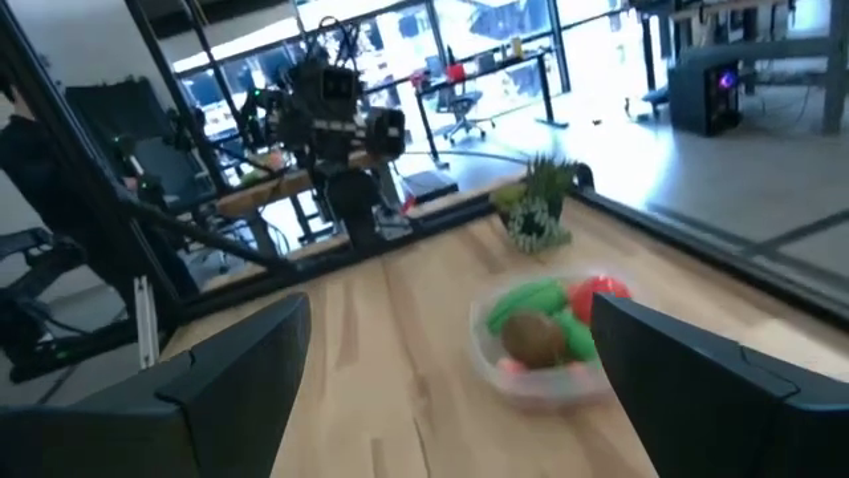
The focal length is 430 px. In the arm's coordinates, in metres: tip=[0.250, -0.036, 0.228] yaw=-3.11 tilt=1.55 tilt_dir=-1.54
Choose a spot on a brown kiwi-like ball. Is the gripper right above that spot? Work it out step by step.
Brown kiwi-like ball: at (532, 333)
Where the gripper would land: below the image
Error right in the image ≈ 0.040 m
Error up in the image ≈ 0.239 m
Image right, in the arm's axes = (cos(yaw), sin(yaw)) = (cos(-3.11), sin(-3.11)) = (-1.000, -0.032)
Image up, in the arm's axes = (-sin(yaw), cos(yaw)) = (0.032, -1.000)
Move = error right × image right + error up × image up = 0.040 × (-1.000, -0.032) + 0.239 × (0.032, -1.000) = (-0.032, -0.240) m
Target = tip + move = (0.250, -0.036) + (-0.032, -0.240) = (0.218, -0.276) m
Length of the move = √((-0.032)² + (-0.240)²) = 0.242 m
Lined up (within 0.02 m)? 0.242 ≥ 0.02, so no
